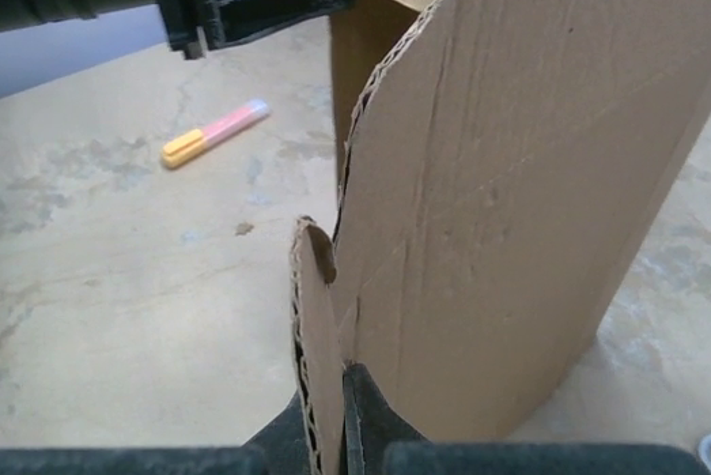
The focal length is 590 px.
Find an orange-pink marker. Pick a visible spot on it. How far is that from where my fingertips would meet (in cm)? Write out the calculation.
Where the fingertips would meet: at (340, 356), depth ≈ 14.8 cm
Orange-pink marker: at (199, 140), depth ≈ 58.0 cm
Ahead = object depth - fingertip depth = 58.0 - 14.8 = 43.2 cm
Right of the fingertips ≈ -14.5 cm
Down from the fingertips ≈ -13.5 cm
Straight-line distance = √(ahead² + right² + down²) = √(43.2² + (-14.5)² + (-13.5)²) = 47.5 cm
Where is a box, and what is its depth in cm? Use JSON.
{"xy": [543, 33], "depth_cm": 14.0}
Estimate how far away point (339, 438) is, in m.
0.092
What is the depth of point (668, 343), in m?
0.401
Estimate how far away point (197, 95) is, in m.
0.651
